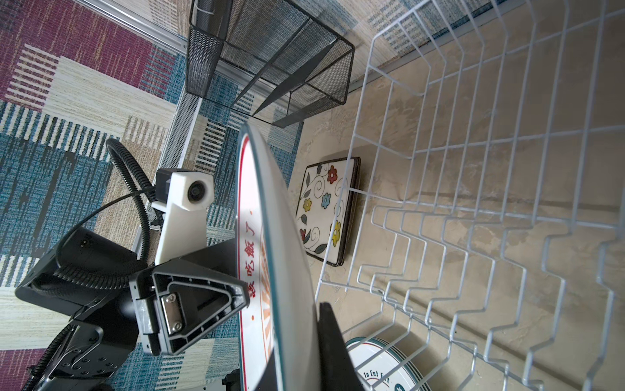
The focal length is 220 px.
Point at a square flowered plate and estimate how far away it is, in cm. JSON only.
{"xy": [322, 181], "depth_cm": 54.4}
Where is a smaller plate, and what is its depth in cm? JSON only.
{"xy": [407, 376], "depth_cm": 28.9}
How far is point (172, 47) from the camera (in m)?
0.655
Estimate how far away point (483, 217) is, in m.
0.278
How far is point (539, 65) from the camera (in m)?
0.265
